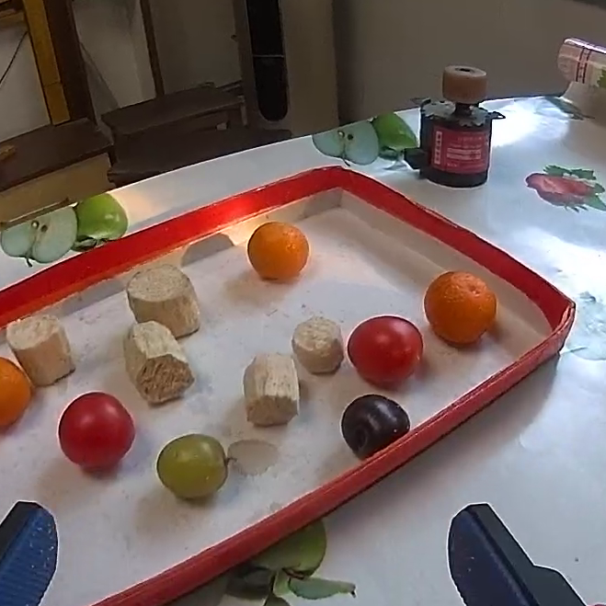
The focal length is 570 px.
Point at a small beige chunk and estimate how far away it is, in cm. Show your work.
Location: (160, 371)
Edge pixels: (133, 326), (175, 397)
Apparent size = sqrt((175 - 133)**2 + (397 - 326)**2) = 82 px
Actual size ~ 4.0 cm
Depth = focal length * actual size / apparent size = 570 * 4.0 / 82 = 27.8 cm
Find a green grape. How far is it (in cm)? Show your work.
Location: (190, 463)
Edge pixels: (156, 467), (226, 467)
Apparent size = 226 - 156 = 70 px
Actual size ~ 2.8 cm
Depth = focal length * actual size / apparent size = 570 * 2.8 / 70 = 22.8 cm
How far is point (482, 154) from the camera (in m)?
0.387
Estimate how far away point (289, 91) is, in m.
1.882
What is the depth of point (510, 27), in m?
1.299
